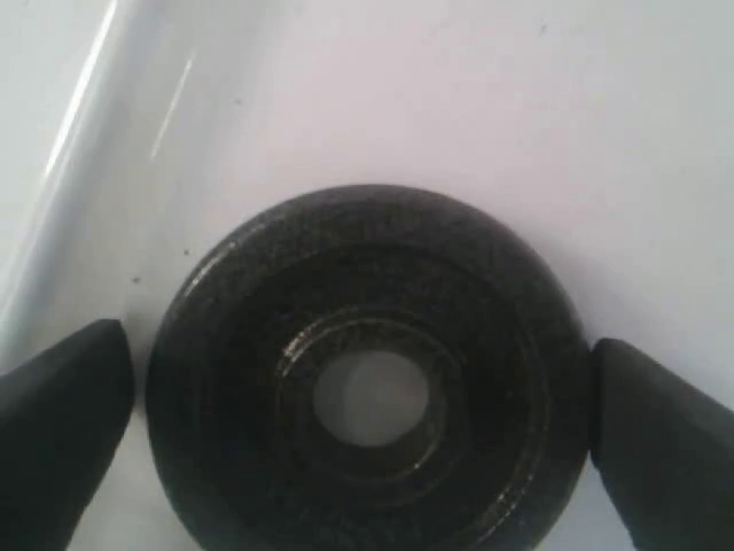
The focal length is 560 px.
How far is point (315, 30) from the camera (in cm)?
10.4
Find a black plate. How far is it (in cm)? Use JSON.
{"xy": [367, 392], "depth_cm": 11.0}
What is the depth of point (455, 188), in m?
0.108
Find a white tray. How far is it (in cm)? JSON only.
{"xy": [459, 115], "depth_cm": 10.7}
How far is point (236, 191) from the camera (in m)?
0.106
